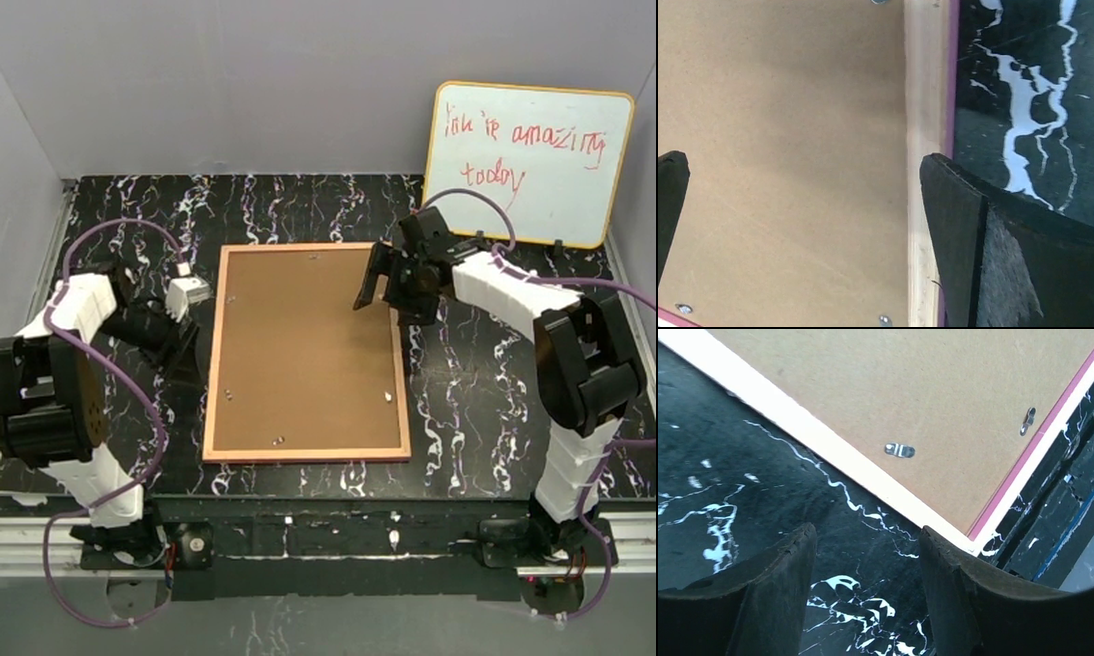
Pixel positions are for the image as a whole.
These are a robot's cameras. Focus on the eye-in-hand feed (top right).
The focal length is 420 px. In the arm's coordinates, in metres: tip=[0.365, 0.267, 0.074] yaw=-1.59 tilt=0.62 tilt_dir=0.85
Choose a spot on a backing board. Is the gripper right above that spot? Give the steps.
Backing board: pixel (704, 22)
Going straight down, the gripper lands at: (861, 103)
Offset right in the image ≈ -0.086 m
Offset up in the image ≈ 0.027 m
Image right, in the arm's axes = (cos(yaw), sin(yaw)) = (cos(-1.59), sin(-1.59)) = (-0.019, -1.000)
Image up, in the arm's axes = (-sin(yaw), cos(yaw)) = (1.000, -0.019)
Move = offset right × image right + offset up × image up = -0.086 × (-0.019, -1.000) + 0.027 × (1.000, -0.019) = (0.029, 0.085) m
New position = tip + move = (0.365, 0.267) + (0.029, 0.085) = (0.394, 0.352) m
Length of the move = √(0.029² + 0.085²) = 0.090 m
Lined up (within 0.02 m)? 0.090 ≥ 0.02, so no
